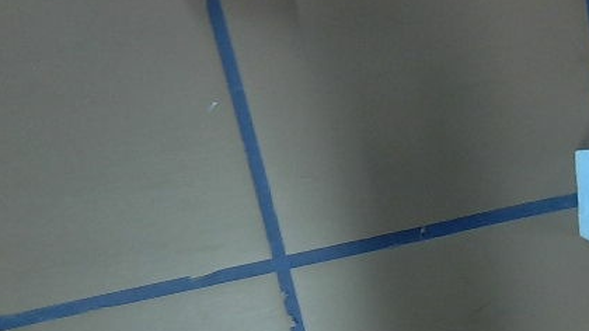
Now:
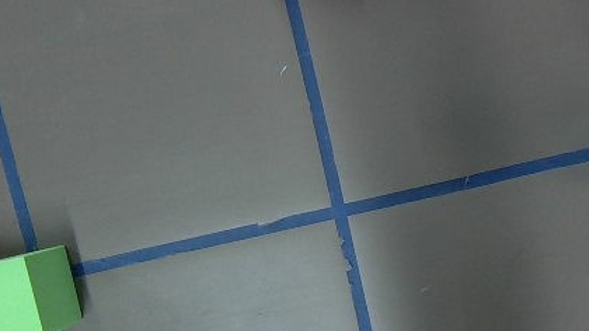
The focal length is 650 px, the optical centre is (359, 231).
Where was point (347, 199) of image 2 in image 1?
[289, 251]
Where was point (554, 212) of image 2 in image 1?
[518, 264]
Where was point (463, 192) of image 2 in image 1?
[418, 243]
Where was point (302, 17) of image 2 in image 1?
[234, 46]
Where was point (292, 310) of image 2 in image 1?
out of view
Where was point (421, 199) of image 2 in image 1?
[371, 251]
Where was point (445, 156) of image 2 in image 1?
[398, 203]
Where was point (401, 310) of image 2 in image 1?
out of view
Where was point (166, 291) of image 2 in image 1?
out of view
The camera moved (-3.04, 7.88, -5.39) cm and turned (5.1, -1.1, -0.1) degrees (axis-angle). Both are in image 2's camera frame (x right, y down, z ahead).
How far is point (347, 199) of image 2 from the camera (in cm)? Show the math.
Same point in image 1: (289, 251)
Lens distortion: small
Without the rotation = (289, 251) rotated by (-5.1, 1.1, 0.1) degrees = (301, 309)
Shift in y = 309 - 199 = 110 px
Pixels from centre = 309 - 231 = 78 px
Depth = (focal length · move down - pixels from centre · move ahead) / shift = (650 · 7.88 - 78 · (-5.39)) / 110 = (5122 - (-420.42)) / 110 = 5542.42 / 110 = 50.4 cm
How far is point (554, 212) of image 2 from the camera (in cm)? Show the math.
Same point in image 1: (518, 264)
Lens distortion: small
Without the rotation = (518, 264) rotated by (-5.1, 1.1, 0.1) degrees = (533, 323)
Shift in y = 323 - 212 = 111 px
Pixels from centre = 323 - 231 = 92 px
Depth = (focal length · move down - pixels from centre · move ahead) / shift = (650 · 7.88 - 92 · (-5.39)) / 111 = (5122 - (-495.88)) / 111 = 5617.88 / 111 = 50.6 cm
